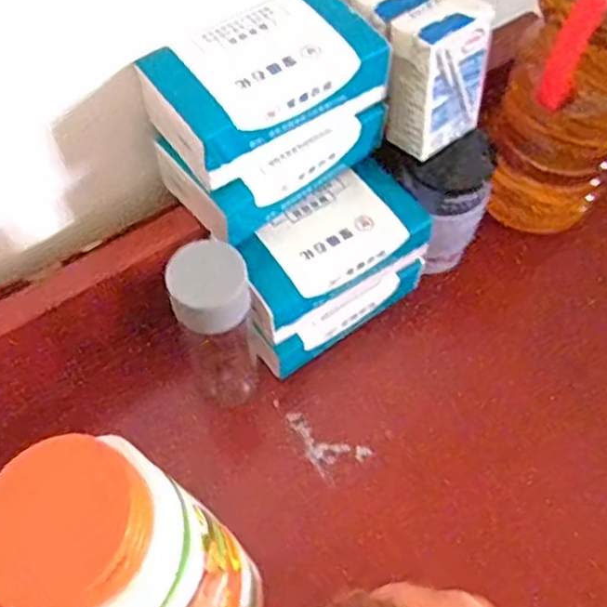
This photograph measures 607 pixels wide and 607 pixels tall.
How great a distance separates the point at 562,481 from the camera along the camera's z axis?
818mm

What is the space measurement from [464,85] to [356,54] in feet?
0.32

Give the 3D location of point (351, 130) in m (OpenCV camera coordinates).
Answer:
(0.036, -0.130, 0.530)

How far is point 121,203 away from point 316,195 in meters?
0.15

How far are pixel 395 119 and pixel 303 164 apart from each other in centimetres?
8.9

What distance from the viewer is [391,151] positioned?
574 mm

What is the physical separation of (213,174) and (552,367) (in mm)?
497

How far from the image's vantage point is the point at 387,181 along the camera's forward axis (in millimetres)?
578

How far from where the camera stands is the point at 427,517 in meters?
0.85

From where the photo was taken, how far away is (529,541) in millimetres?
832

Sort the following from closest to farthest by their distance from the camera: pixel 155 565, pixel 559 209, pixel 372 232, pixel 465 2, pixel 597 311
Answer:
pixel 155 565, pixel 465 2, pixel 372 232, pixel 559 209, pixel 597 311

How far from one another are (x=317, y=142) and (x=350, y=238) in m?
0.08

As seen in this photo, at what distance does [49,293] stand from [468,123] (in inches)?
14.10

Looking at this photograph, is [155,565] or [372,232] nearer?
[155,565]

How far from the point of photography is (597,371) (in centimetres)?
78.4

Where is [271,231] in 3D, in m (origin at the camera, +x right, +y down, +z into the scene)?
(-0.025, -0.056, 0.549)

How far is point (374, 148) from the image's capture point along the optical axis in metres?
0.57

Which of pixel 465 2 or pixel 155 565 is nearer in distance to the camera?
pixel 155 565

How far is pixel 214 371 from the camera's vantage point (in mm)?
587

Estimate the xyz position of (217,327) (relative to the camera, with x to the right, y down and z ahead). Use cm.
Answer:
(-5.7, 1.6, 46.5)

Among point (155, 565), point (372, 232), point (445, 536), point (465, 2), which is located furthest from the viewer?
point (445, 536)

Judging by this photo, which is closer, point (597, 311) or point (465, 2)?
point (465, 2)

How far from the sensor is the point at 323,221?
555 mm
